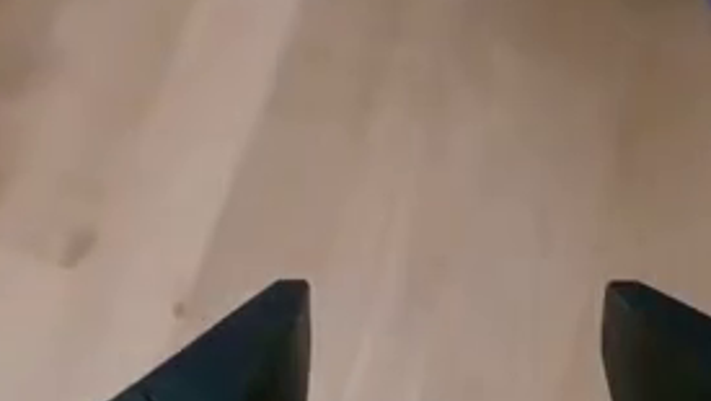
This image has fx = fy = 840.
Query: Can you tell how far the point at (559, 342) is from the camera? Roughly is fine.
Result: Its depth is about 289 mm.
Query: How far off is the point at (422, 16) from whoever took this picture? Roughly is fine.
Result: Around 353 mm.
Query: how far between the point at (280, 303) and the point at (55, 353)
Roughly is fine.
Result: Best guess: 245 mm.
